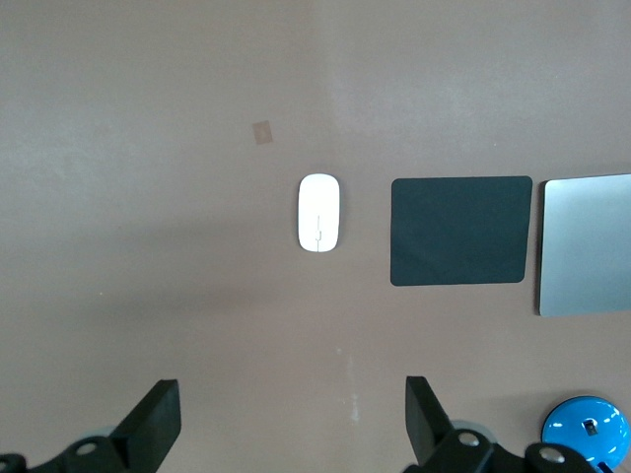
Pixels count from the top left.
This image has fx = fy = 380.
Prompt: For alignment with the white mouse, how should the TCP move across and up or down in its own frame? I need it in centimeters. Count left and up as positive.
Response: (-1.0, 9.4)

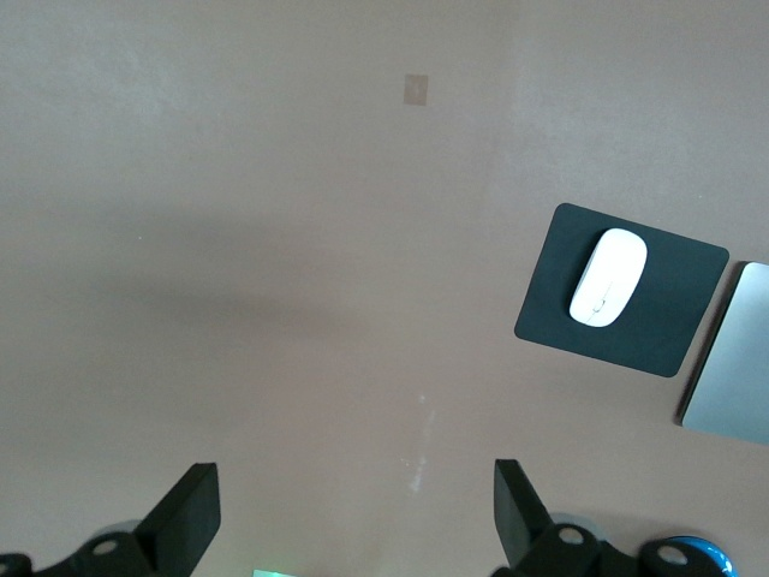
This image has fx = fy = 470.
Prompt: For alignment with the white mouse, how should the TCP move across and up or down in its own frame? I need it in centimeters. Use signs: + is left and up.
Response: (-25.0, 4.8)

